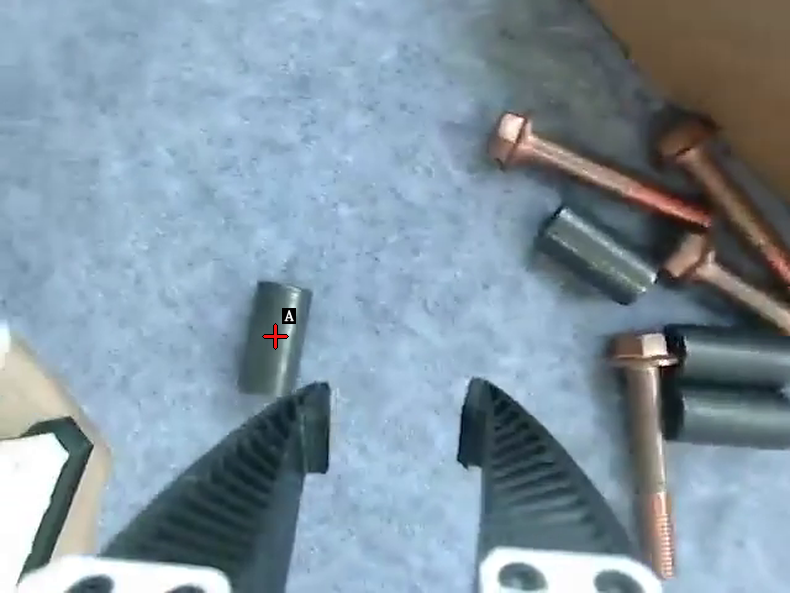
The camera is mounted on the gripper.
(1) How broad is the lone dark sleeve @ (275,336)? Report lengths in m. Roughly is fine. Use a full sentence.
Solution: To grasp the lone dark sleeve @ (275,336), the gripper must open about 0.02 metres.
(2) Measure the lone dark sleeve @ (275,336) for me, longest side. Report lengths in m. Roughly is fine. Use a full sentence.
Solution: In real life, the lone dark sleeve @ (275,336) is about 0.04 metres long.
